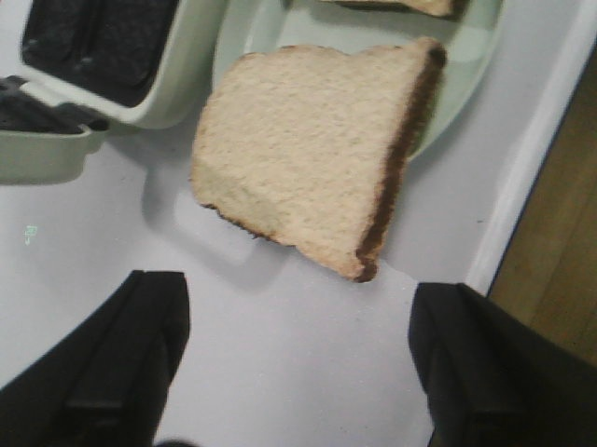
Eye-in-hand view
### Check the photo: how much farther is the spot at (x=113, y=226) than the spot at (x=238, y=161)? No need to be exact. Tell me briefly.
The spot at (x=113, y=226) is farther by 15 centimeters.

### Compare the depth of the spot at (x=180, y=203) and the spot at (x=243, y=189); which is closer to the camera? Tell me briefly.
The spot at (x=243, y=189) is in front.

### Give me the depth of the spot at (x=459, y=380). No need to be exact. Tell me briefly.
It's roughly 8 centimeters from the lens.

